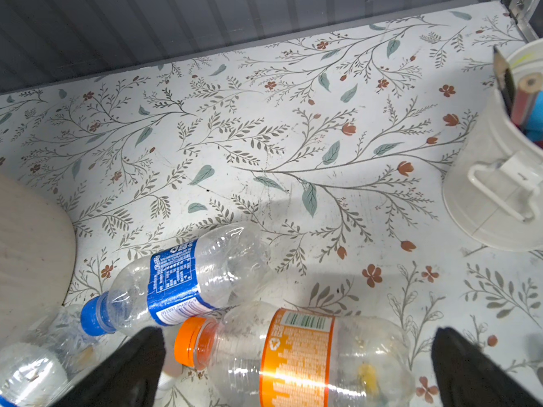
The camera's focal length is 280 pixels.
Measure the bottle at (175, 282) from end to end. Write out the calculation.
Actual size ≈ 15.5 cm
Edges: (81, 313), (267, 253)
Size in the image = sqrt((267 - 81)^2 + (313 - 253)^2) = 195 px
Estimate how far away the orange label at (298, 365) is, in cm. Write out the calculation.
Actual size ≈ 4.0 cm
Edges: (261, 363), (329, 367)
Size in the image = sqrt((329 - 261)^2 + (367 - 363)^2) = 68 px
Depth = focal length * actual size / size in the image = 280 * 4.0 / 68 = 16.5 cm
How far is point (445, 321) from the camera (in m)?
0.21
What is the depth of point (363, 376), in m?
0.16
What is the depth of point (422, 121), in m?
0.30
